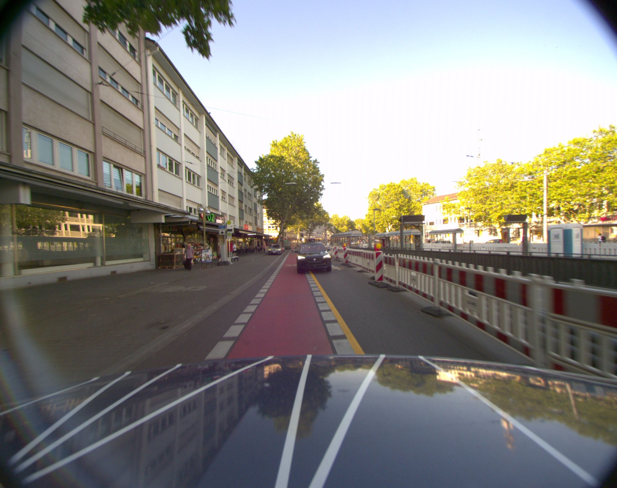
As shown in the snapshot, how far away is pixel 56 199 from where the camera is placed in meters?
8.57

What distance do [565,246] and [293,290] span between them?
17666 millimetres

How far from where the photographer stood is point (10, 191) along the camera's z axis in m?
6.03

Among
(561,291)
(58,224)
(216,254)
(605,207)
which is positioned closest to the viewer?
(561,291)

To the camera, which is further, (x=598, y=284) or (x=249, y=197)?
(x=249, y=197)

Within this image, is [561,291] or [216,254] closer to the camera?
[561,291]

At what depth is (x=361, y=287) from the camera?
7826mm

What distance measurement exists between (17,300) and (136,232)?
8687mm

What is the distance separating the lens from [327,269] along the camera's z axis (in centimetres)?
1218

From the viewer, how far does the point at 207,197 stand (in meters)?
21.8

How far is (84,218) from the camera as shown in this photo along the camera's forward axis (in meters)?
11.6

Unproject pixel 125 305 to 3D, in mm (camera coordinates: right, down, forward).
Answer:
(-5345, 1721, 6295)

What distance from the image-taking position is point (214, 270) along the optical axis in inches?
562

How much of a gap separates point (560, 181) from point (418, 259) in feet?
124

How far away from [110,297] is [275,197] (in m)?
26.0

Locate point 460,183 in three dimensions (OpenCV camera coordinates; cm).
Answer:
(3154, -1307, 4522)

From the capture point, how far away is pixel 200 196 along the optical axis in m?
21.1

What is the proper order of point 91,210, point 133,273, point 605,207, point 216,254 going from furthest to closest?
point 605,207 → point 216,254 → point 133,273 → point 91,210

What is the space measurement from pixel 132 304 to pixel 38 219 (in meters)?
11.4

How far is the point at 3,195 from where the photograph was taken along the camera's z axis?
6.03 meters

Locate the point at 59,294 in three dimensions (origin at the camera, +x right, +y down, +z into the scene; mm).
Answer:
(-8264, 1592, 7163)

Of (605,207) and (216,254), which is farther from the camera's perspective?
(605,207)

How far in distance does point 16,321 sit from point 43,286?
16.2ft
